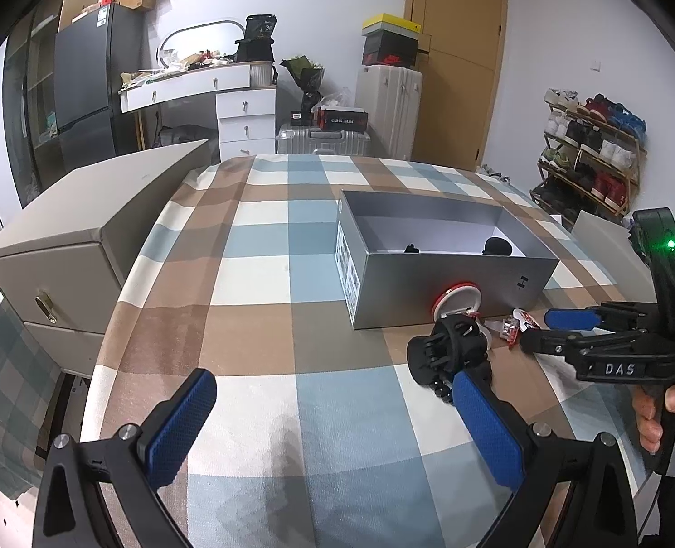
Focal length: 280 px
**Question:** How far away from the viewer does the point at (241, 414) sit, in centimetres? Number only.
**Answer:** 13.7

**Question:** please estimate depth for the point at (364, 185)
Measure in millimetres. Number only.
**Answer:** 427

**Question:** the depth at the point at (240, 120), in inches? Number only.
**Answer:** 53.3

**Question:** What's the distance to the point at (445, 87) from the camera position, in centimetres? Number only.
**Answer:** 171.7

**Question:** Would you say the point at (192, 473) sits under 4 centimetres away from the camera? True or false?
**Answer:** False

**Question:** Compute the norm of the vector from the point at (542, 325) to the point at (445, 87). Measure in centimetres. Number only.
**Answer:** 223.7

